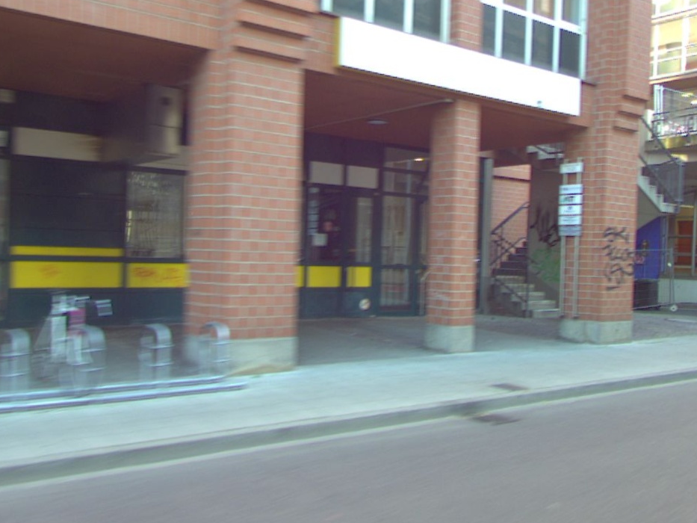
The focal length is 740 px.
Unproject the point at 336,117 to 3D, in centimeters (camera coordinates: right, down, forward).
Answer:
(-23, -243, 1304)

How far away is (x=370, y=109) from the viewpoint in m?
12.3

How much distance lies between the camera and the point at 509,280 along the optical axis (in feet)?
57.7

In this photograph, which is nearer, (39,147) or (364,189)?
(39,147)

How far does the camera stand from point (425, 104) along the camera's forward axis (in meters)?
11.9

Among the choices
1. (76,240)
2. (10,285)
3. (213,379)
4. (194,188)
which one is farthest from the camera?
(76,240)

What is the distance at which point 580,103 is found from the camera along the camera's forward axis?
12766 millimetres

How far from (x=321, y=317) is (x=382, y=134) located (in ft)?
12.2

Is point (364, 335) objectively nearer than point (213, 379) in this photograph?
No

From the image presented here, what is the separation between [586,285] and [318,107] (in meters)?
5.54

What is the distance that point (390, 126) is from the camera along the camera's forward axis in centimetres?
1397

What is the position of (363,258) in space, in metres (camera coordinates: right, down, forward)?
(0.28, -0.07, 15.36)

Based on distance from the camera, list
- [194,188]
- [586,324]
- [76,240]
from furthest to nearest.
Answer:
[586,324] → [76,240] → [194,188]

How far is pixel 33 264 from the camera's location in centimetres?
1099

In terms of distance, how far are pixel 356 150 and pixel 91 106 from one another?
5.52m

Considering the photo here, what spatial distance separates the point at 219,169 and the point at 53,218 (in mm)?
4087

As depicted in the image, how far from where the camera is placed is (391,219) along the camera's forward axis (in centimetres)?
1902

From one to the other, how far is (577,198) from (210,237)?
745 centimetres

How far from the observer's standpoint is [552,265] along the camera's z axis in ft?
59.1

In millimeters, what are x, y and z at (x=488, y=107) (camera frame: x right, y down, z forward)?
(2166, -2337, 11985)

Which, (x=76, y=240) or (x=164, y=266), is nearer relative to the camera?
(x=76, y=240)

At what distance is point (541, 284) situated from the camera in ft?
59.9

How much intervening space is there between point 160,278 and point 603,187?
25.4 feet
